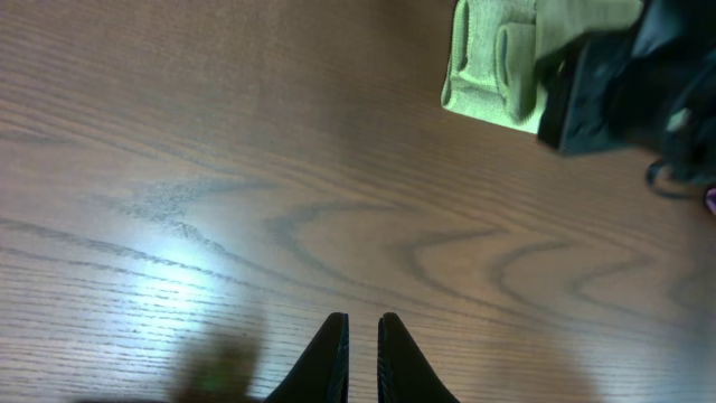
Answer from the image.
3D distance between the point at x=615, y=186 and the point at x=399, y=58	0.266 meters
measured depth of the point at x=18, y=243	0.256 meters
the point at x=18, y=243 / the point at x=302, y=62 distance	0.245 meters
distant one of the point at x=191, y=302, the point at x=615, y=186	the point at x=615, y=186
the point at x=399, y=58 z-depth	0.308 meters
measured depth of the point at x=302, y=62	0.289 meters
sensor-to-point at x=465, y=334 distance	0.352 meters
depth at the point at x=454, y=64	0.318 meters
